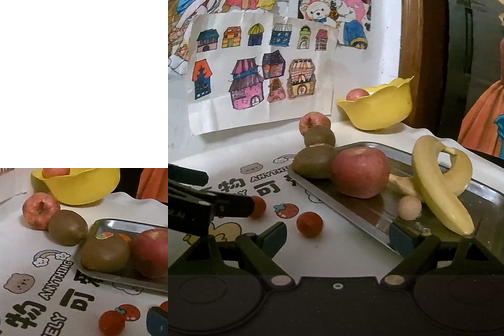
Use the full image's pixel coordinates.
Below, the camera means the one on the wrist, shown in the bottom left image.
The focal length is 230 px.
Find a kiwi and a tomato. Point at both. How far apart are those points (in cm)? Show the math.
Kiwi: pixel (105, 252), depth ~ 27.2 cm
Tomato: pixel (112, 323), depth ~ 19.6 cm
Difference in the image plane ~ 6.4 cm
Depth difference = 27.2 - 19.6 = 7.6 cm
Distance = sqrt(difference in the image plane**2 + depth difference**2) = sqrt(6.4**2 + 7.6**2) = 9.9 cm
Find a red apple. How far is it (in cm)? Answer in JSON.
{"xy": [156, 253], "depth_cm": 26.4}
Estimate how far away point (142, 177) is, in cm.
88.8
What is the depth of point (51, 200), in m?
0.374
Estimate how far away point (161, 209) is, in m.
0.573
